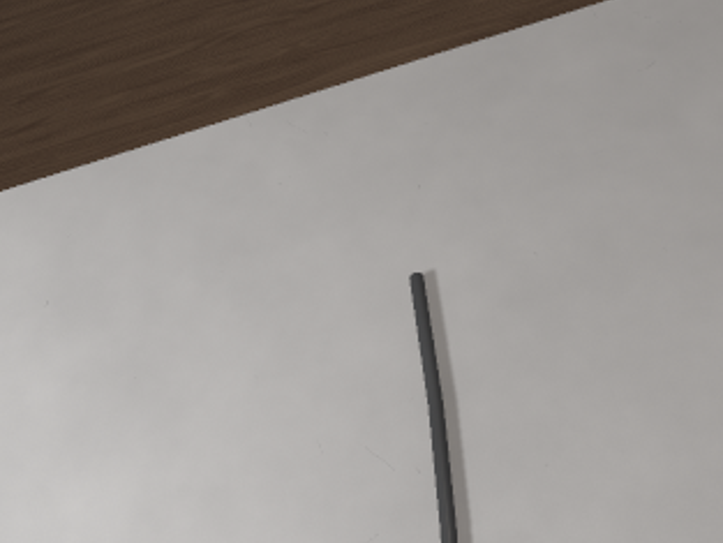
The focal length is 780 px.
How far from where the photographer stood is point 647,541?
0.909ft

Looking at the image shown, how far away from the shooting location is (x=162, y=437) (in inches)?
13.79

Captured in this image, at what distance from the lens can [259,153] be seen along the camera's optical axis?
42.8 cm

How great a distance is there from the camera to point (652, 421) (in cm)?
30.2

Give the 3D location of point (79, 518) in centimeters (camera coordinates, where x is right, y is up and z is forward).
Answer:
(-12.1, -10.7, 33.8)

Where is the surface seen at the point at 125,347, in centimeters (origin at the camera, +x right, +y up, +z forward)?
(-11.1, -3.7, 38.1)

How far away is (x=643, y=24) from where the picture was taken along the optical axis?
16.43 inches

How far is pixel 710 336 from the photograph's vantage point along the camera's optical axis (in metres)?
0.316

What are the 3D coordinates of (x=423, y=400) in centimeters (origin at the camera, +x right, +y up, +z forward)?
(2.7, -5.6, 33.1)

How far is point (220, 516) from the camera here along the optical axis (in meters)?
0.324

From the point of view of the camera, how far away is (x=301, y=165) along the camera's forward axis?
41.8cm

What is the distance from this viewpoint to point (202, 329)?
1.237ft
